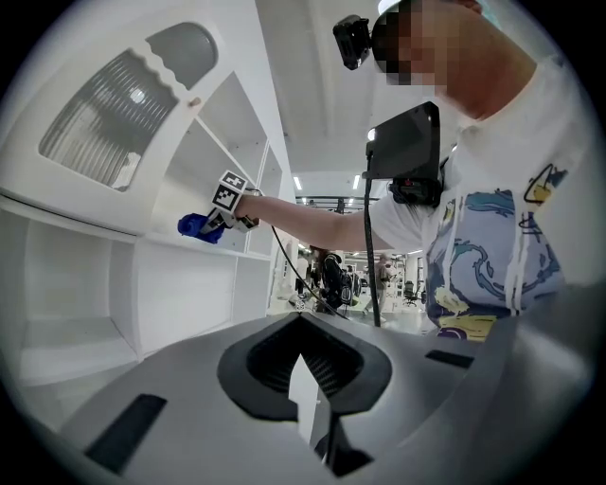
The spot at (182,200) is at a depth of 18.9 inches.
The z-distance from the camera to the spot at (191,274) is 21.3 inches.
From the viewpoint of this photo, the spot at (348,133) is 149.3 inches away.
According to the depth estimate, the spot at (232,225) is 15.0 inches from the camera.
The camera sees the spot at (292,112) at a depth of 134.1 inches.
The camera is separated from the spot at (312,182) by 220.7 inches.
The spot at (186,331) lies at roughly 18.6 inches from the camera.
